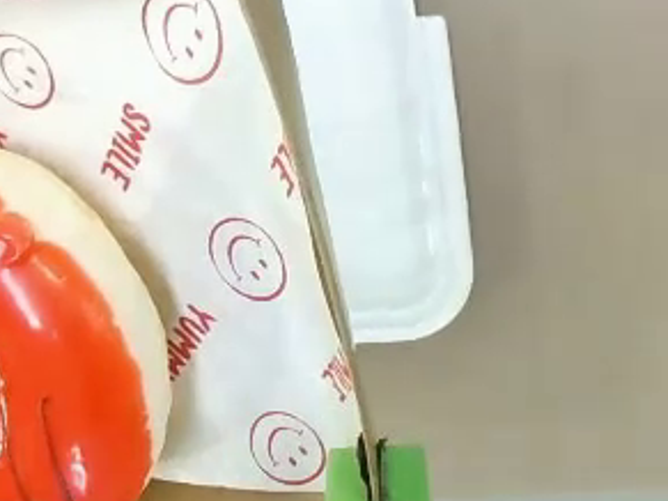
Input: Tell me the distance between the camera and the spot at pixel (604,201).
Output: About 0.453 m.
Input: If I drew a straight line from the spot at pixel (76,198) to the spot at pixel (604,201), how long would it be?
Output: About 0.360 m.
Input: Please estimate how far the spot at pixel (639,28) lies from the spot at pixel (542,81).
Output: About 0.061 m.
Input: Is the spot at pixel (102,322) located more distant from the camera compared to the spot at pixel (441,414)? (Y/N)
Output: N.
